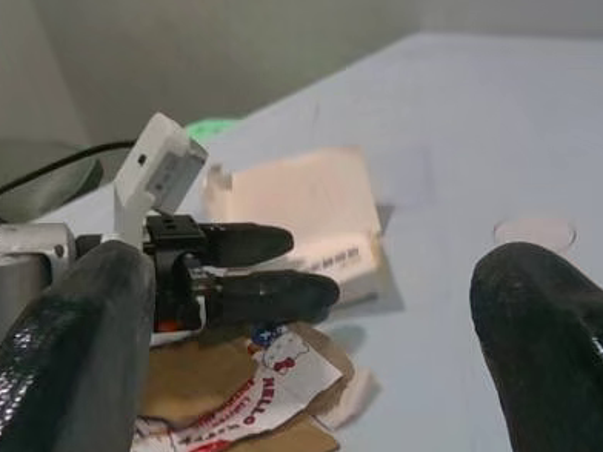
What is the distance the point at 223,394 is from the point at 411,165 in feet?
0.904

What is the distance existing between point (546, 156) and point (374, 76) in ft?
1.184

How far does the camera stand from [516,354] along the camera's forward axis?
3.38 inches

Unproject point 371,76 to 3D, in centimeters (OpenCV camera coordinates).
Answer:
(8.8, -19.4, 81.4)

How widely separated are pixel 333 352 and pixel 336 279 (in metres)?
0.047

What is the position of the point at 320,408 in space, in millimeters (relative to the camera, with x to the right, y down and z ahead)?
(9, 94, 317)

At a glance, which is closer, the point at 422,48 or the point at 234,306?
the point at 234,306

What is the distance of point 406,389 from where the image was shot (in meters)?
0.319

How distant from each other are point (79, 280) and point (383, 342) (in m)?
0.286

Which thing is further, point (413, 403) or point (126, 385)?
point (413, 403)

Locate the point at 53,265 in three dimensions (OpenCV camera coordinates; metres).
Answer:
(-0.133, 0.021, 0.323)

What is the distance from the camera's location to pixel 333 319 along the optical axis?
0.376m

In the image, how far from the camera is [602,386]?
6.7 centimetres

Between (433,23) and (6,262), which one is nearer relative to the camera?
(6,262)

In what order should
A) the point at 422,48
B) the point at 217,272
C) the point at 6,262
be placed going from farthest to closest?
the point at 422,48, the point at 217,272, the point at 6,262

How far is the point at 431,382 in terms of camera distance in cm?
31.9

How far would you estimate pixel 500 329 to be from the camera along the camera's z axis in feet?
0.299

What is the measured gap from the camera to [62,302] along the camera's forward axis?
0.242 ft

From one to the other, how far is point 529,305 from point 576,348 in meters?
0.012

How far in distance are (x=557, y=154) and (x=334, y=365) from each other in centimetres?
27.1

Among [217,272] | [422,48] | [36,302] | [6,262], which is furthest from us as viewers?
[422,48]

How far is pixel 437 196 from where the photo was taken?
18.72 inches

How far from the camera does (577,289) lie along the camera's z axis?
0.081m
